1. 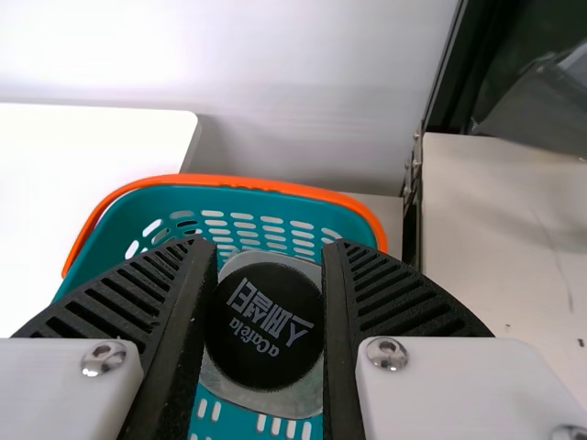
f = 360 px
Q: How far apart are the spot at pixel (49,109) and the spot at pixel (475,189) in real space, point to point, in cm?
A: approx. 75.1 cm
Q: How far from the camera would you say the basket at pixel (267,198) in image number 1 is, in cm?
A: approx. 35.7 cm
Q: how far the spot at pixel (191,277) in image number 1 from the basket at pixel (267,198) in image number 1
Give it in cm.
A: approx. 25.9 cm
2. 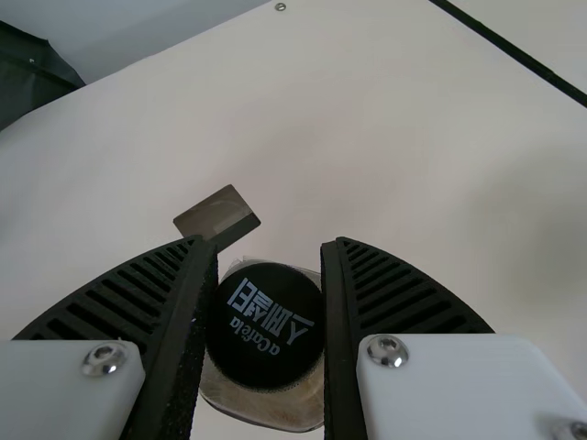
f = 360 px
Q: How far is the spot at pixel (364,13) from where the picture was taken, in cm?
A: approx. 44.2 cm
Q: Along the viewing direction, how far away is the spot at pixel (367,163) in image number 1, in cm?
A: approx. 76.2 cm
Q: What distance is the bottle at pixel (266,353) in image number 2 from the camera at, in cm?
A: approx. 10.4 cm
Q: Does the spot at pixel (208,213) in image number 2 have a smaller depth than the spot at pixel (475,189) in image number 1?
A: yes
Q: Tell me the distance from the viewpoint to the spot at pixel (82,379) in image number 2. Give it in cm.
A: approx. 6.2 cm
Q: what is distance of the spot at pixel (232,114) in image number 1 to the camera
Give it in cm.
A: approx. 69.6 cm
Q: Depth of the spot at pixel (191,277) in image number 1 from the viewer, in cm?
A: approx. 10.0 cm
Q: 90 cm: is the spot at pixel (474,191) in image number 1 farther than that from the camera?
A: no
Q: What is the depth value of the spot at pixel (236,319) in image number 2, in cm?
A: approx. 10.7 cm
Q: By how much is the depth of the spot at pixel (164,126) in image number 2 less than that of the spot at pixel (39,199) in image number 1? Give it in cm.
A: 20.2 cm
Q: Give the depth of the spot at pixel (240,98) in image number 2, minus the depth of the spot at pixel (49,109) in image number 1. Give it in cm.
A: -29.9 cm
